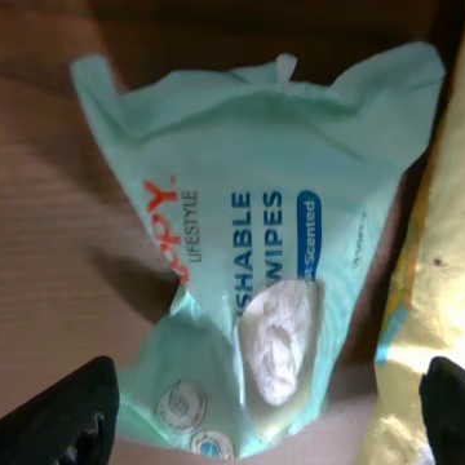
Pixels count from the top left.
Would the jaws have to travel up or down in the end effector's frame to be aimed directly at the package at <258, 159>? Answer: up
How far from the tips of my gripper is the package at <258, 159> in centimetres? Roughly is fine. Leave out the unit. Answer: 5
